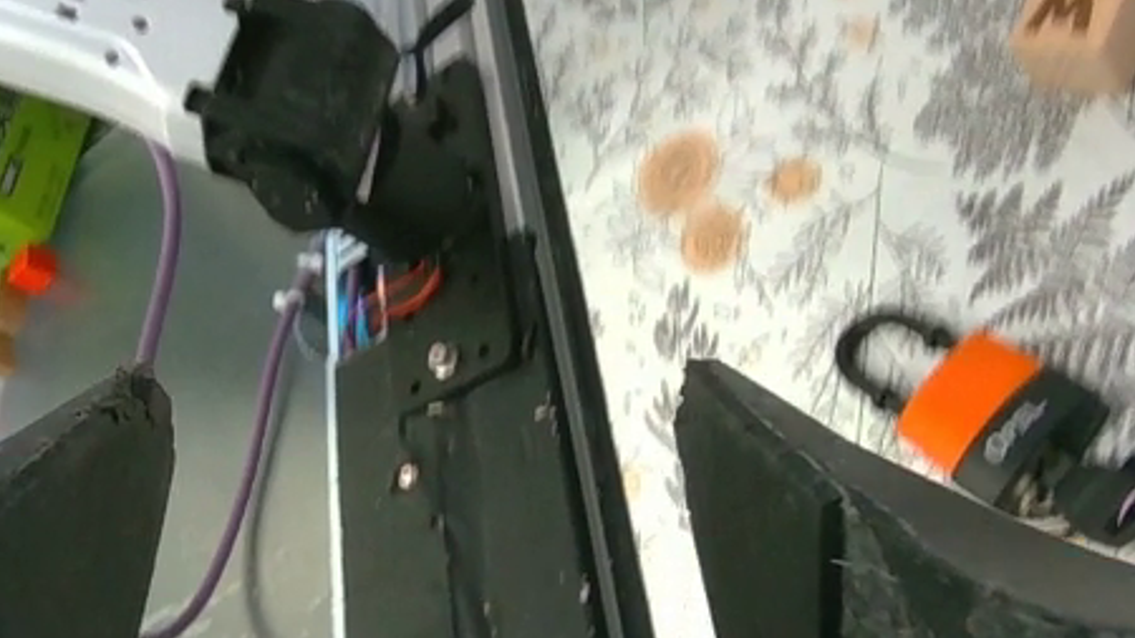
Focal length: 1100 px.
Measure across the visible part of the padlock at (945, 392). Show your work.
Actual span ≈ 8.6 cm
Edges: (840, 332), (1068, 463)
Apparent span = √((1068 - 840)² + (463 - 332)²) = 263 px
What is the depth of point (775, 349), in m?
0.397
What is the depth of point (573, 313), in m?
0.472
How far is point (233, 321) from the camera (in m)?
0.640
